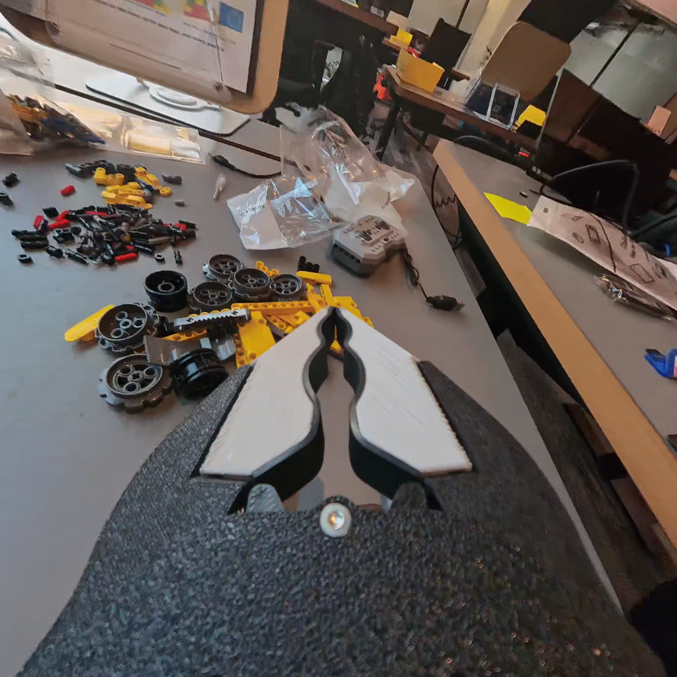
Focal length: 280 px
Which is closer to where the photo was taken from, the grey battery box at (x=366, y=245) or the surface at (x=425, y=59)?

The grey battery box at (x=366, y=245).

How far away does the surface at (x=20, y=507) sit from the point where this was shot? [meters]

0.14 m.

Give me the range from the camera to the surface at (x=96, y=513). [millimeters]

144 mm.

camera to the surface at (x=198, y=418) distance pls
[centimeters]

8 cm.

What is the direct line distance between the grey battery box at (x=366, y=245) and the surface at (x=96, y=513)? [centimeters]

31 cm.

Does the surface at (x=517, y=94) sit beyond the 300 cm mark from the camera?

No.

